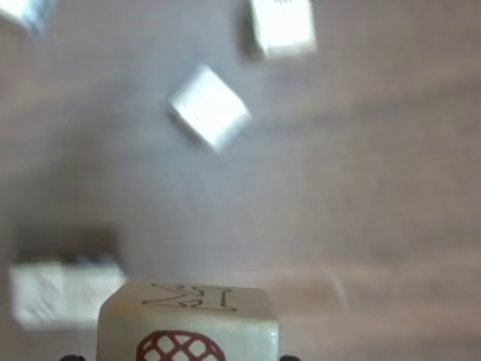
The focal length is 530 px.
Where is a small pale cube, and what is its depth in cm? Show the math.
Pixel: (209, 110)
Opposite edges: (188, 130), (229, 89)
Apparent size = sqrt((229 - 188)**2 + (130 - 89)**2) = 58 px
True size ~ 3.2 cm
Depth = focal length * true size / apparent size = 530 * 3.2 / 58 = 29.2 cm
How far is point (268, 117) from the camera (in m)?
0.32
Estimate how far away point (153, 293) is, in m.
0.10
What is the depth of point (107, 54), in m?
0.31
